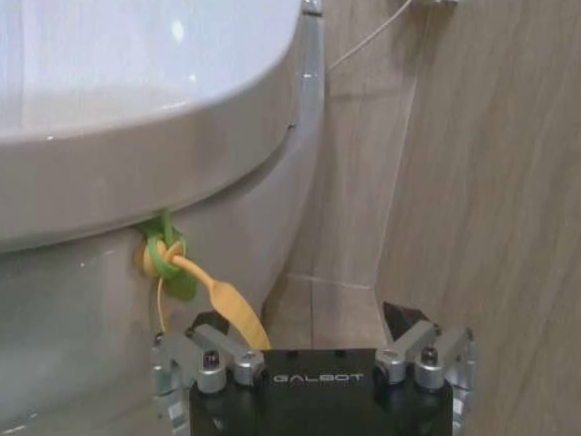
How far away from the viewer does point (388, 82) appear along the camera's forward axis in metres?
0.75

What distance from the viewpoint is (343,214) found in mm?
851

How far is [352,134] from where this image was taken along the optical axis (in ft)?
2.61

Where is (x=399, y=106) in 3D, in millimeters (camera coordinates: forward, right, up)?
(765, 259, 198)

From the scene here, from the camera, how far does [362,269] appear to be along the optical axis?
89.5cm

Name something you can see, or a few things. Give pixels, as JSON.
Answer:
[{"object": "green-and-yellow strap", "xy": [173, 265]}]

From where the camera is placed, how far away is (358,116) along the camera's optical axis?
0.78m

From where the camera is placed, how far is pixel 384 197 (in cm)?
82.7

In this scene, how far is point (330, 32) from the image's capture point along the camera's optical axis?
0.74 metres

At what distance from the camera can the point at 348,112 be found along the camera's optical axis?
2.567 ft

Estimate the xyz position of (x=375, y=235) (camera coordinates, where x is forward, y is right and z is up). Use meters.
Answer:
(0.860, 0.227, -0.034)

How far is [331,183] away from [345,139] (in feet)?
0.30
